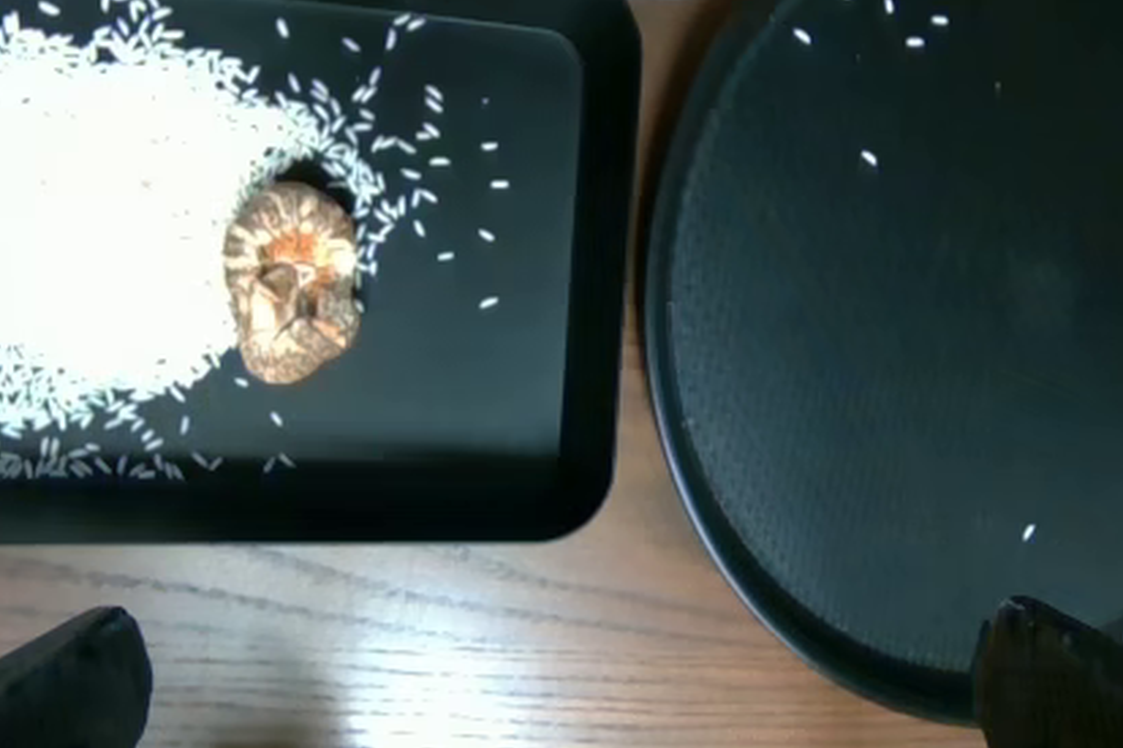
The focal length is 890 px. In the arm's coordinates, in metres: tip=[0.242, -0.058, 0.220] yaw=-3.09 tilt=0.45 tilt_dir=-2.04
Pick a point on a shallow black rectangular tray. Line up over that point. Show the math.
Shallow black rectangular tray: pixel (452, 428)
Where the gripper would land: (413, 388)
Gap right in the image ≈ 0.013 m
Gap up in the image ≈ -0.016 m
Image right, in the arm's axes = (cos(yaw), sin(yaw)) = (cos(-3.09), sin(-3.09)) = (-0.999, -0.052)
Image up, in the arm's axes = (-sin(yaw), cos(yaw)) = (0.052, -0.999)
Move = gap right * image right + gap up * image up = 0.013 * (-0.999, -0.052) + (-0.016) * (0.052, -0.999) = (-0.014, 0.015) m
Target = tip + move = (0.242, -0.058) + (-0.014, 0.015) = (0.228, -0.043) m
Distance to move = sqrt((-0.014)^2 + 0.015^2) = 0.021 m
Lined up before the move (within 0.02 m)? 0.021 >= 0.02, so no
